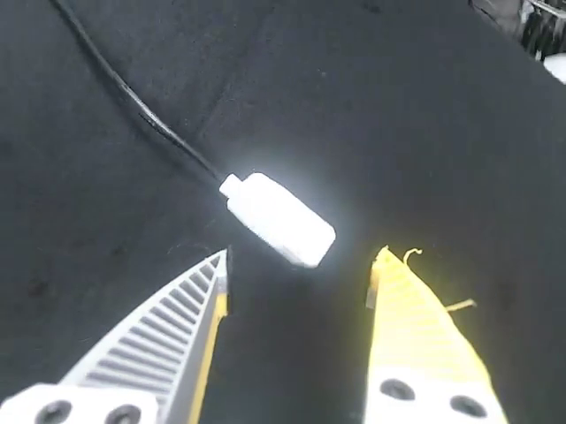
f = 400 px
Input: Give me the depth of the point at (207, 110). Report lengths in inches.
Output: ~7.8in
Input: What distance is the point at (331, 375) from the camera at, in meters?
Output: ~0.199m
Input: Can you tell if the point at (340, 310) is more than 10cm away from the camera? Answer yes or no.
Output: yes
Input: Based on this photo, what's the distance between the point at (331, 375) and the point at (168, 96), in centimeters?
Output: ~15.8cm
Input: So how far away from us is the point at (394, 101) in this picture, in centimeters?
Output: ~22.8cm
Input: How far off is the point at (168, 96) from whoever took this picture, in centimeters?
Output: ~19.3cm
